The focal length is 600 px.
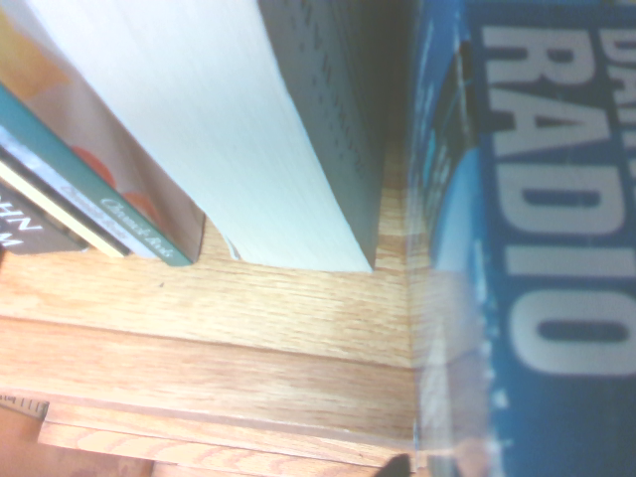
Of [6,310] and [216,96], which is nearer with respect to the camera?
[216,96]

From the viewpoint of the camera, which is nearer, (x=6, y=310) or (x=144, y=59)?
(x=144, y=59)

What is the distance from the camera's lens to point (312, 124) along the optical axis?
115 millimetres

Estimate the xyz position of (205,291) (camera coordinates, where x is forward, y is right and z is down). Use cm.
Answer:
(17.5, -3.3, 1.7)

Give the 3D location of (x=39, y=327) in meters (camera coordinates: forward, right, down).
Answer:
(0.172, -0.079, 0.027)

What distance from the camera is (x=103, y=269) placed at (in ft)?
0.58

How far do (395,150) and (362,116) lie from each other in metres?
0.04

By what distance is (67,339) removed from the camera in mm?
170

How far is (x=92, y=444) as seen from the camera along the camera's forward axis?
473 mm

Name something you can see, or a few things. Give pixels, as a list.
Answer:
- book [527, 199]

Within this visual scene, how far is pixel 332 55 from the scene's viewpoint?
127 millimetres

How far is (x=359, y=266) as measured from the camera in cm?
16.9

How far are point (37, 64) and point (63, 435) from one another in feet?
1.43

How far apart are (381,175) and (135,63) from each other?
99 millimetres

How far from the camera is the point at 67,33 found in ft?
0.31

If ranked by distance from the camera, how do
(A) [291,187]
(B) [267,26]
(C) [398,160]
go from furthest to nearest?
(C) [398,160], (A) [291,187], (B) [267,26]

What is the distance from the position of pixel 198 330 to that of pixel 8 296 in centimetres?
5.7

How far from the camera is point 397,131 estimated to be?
0.20 meters
